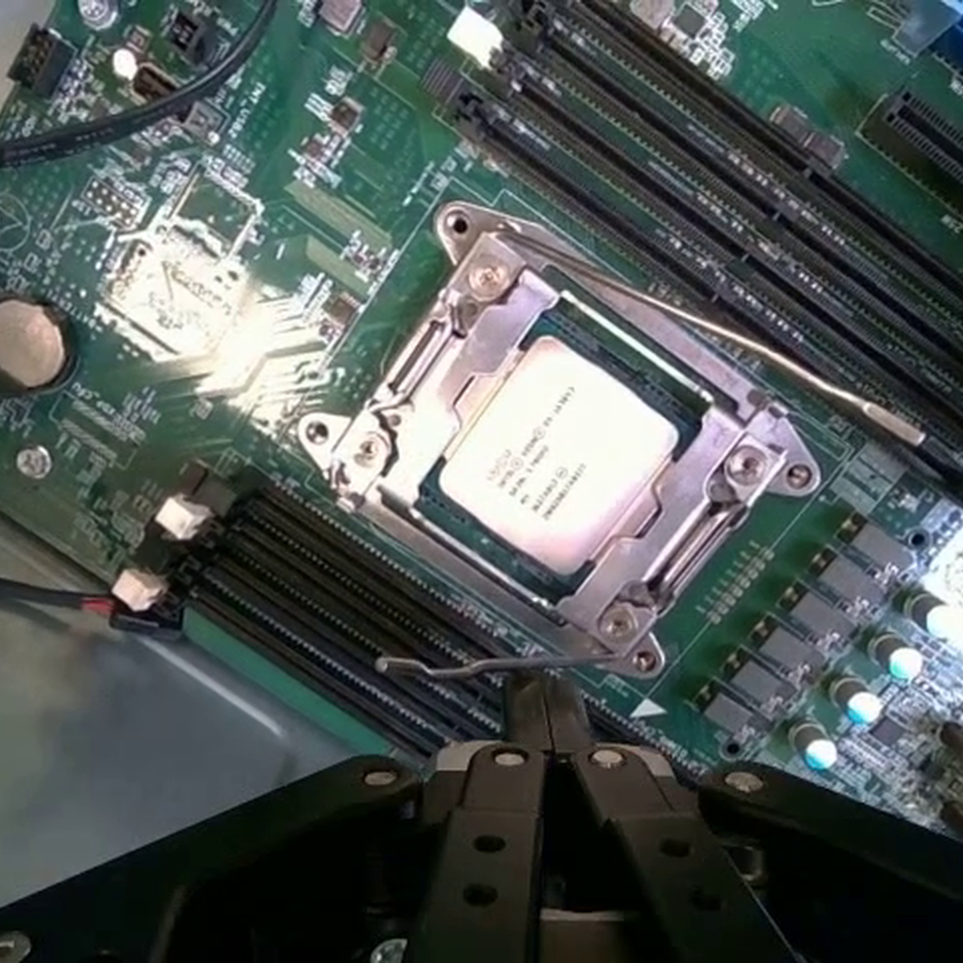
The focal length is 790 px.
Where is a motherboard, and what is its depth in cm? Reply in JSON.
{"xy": [651, 350], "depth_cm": 16.9}
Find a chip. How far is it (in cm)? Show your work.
Position in the image: (562, 452)
Edge pixels: (499, 535), (617, 380)
Size in the image = sqrt((617 - 499)**2 + (535 - 380)**2) = 195 px
Physical size ~ 4.2 cm
Distance = focal length * physical size / size in the image = 790 * 4.2 / 195 = 17.0 cm
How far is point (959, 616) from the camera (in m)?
0.181
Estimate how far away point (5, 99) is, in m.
0.183
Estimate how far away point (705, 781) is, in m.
0.105
